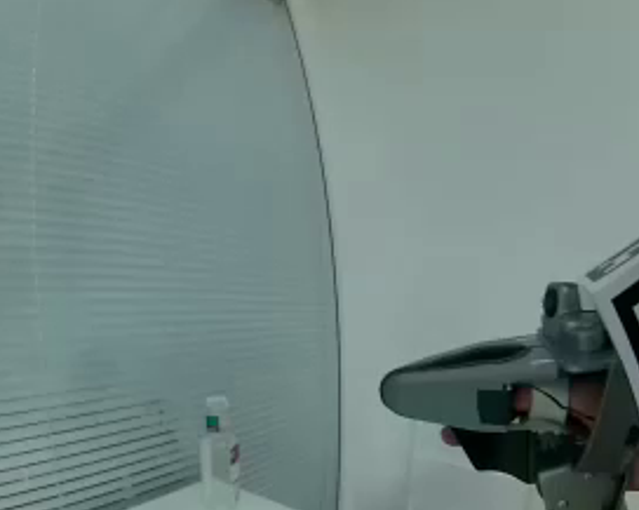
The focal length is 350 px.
Q1. So how far away from us is the point at 306,407 in this picture in cm?
A1. approx. 100.7 centimetres

Q2. Compare the depth of the point at 372,313 and the point at 471,485. Which is farther?
A2. the point at 372,313

Q3. Estimate the real-world distance between the point at 283,287 and the point at 372,313. Use cm.
A3. approx. 32.6 centimetres

